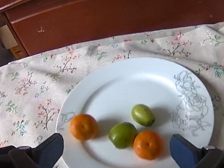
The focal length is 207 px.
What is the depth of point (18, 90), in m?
0.37
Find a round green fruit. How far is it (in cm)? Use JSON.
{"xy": [122, 134], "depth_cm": 22.4}
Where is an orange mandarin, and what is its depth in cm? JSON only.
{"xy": [83, 126], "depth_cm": 24.1}
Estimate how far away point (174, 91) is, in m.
0.27
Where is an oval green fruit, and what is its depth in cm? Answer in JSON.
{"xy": [143, 114], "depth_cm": 23.9}
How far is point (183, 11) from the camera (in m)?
0.33
